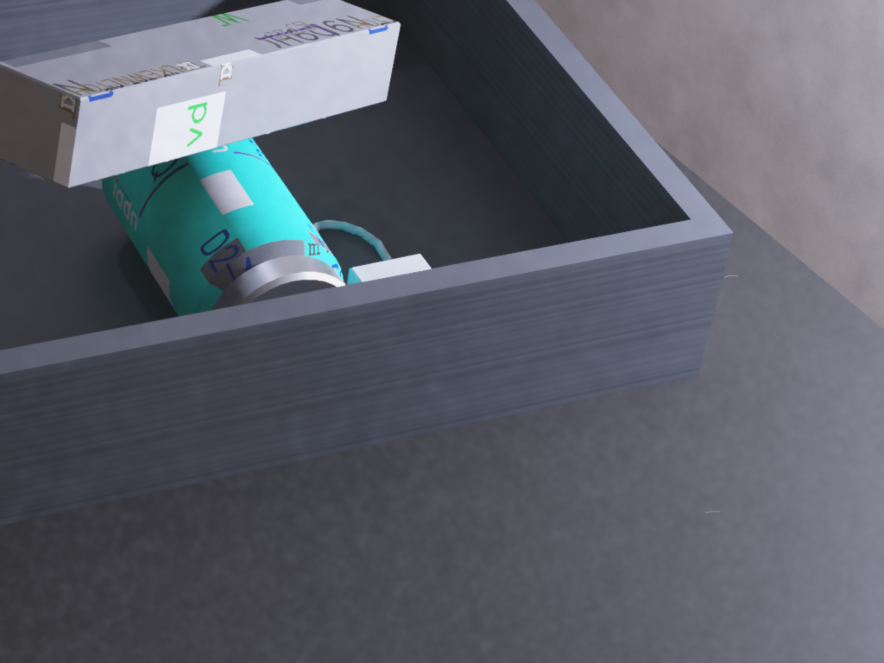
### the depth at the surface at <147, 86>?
112 centimetres

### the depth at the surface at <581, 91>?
126 centimetres

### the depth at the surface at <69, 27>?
134 centimetres

